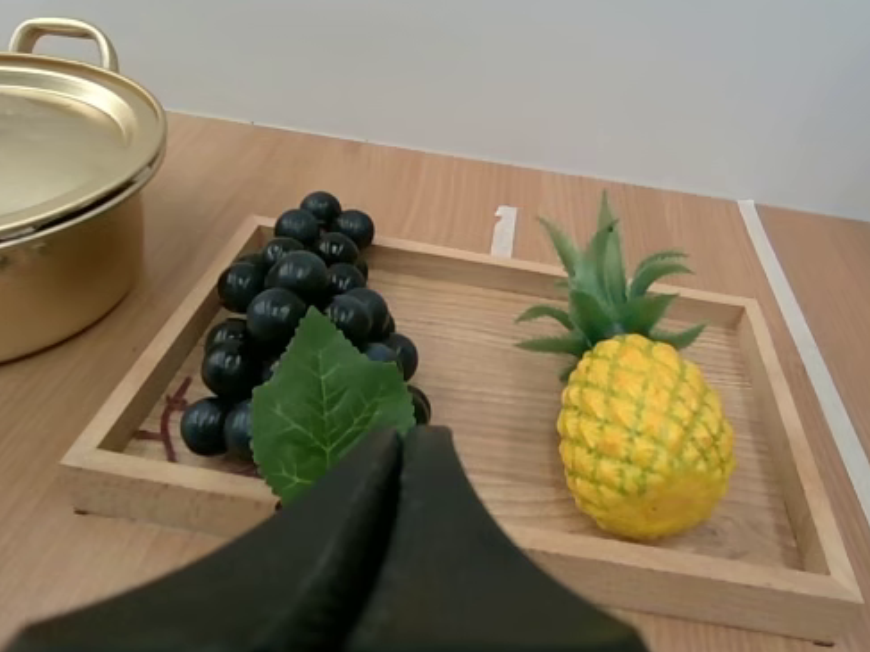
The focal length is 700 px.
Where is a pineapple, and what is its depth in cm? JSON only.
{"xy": [644, 426], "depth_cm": 21.5}
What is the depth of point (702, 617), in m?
0.228
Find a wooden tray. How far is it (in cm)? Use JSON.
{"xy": [765, 565], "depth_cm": 24.2}
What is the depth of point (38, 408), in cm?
26.8
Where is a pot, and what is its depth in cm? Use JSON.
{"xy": [36, 149], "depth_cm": 28.4}
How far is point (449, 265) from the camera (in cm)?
34.7
